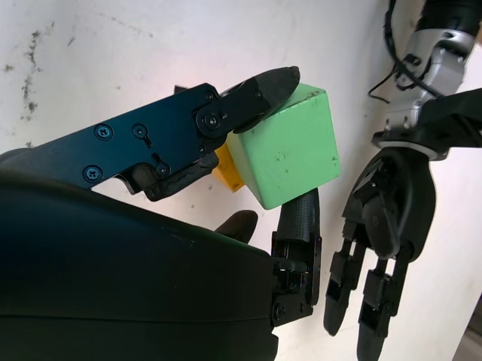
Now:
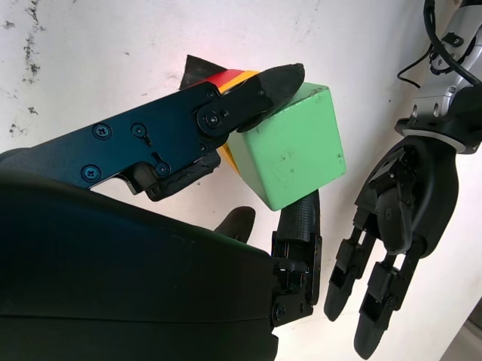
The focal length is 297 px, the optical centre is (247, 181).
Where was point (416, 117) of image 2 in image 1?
[389, 130]
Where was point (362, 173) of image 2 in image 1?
[346, 186]
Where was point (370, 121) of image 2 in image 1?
[349, 136]
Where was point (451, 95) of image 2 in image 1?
[418, 107]
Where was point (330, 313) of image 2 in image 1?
[329, 328]
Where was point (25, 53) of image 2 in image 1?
[24, 92]
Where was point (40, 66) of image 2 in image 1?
[37, 104]
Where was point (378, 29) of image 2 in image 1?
[346, 54]
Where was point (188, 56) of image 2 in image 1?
[176, 86]
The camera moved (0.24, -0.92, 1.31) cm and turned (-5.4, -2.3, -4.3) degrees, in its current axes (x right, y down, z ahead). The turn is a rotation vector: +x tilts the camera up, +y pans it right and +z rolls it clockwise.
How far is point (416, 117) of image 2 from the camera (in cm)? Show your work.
Same point in image 1: (389, 130)
Lens distortion: small
Without the rotation = (389, 130) rotated by (5.4, 2.3, 4.3) degrees = (412, 111)
Shift in y = 111 - 117 = -6 px, too small to triangulate
Depth by eye ≈ 29.9 cm
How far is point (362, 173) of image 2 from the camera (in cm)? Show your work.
Same point in image 1: (346, 186)
Lens distortion: small
Without the rotation = (346, 186) rotated by (5.4, 2.3, 4.3) degrees = (360, 166)
Shift in y = 166 - 173 = -7 px, too small to triangulate
Depth by eye ≈ 36.5 cm
